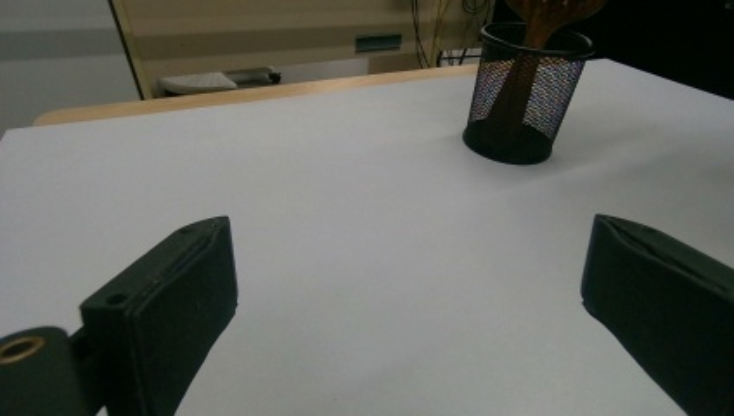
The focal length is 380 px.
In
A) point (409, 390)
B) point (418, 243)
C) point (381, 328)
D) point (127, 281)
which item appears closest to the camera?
point (127, 281)

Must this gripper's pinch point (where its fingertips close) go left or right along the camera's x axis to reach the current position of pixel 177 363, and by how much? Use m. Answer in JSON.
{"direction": "left", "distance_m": 0.044}

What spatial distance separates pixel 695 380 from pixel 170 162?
331mm

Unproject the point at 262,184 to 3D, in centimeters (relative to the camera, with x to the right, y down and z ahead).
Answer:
(-8.0, -1.8, 28.6)

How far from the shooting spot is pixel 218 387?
0.534ft

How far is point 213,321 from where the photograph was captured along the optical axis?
0.08 m

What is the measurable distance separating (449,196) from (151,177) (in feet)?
0.75

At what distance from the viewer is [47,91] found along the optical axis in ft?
3.64

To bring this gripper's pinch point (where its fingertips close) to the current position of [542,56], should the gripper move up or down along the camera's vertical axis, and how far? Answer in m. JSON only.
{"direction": "up", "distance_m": 0.120}

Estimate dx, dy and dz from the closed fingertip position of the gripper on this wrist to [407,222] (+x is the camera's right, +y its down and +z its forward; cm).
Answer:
(1.8, 0.3, 14.6)

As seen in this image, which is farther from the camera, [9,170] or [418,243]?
[9,170]

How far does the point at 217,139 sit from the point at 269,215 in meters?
0.13

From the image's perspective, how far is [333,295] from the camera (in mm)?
206

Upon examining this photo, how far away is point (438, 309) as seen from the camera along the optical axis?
20.2 centimetres

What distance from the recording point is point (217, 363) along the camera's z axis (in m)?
0.17

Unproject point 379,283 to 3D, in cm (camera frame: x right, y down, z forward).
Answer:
(0.7, 4.3, 21.5)

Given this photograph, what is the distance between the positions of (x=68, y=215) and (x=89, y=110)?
9.06 inches

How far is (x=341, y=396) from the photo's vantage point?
6.39 inches

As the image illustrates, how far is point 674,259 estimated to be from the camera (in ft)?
0.23

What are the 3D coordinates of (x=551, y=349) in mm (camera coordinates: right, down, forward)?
(91, 70, 186)

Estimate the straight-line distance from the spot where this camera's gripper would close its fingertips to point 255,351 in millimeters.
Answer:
108

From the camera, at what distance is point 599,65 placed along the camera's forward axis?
1.953 feet

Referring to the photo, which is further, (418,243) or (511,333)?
(418,243)

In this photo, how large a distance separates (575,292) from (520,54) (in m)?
0.18

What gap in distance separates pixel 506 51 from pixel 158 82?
1.32m

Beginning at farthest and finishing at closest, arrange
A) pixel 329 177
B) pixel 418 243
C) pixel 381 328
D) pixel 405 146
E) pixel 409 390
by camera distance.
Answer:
pixel 405 146 > pixel 329 177 > pixel 418 243 > pixel 381 328 > pixel 409 390

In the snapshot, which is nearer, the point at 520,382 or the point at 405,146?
the point at 520,382
